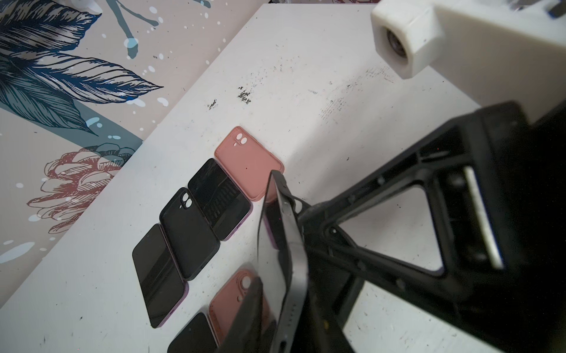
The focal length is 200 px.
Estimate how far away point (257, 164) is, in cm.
34.2
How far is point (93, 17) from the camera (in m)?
0.41
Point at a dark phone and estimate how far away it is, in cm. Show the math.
Location: (225, 206)
Endpoints: (202, 212), (235, 184)
Size in the image = √((235 - 202)² + (212 - 184)²) = 43 px
Real size ≈ 7.3 cm
Distance = focal length · real size / size in the image = 200 · 7.3 / 43 = 34.0 cm
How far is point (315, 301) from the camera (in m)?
0.07
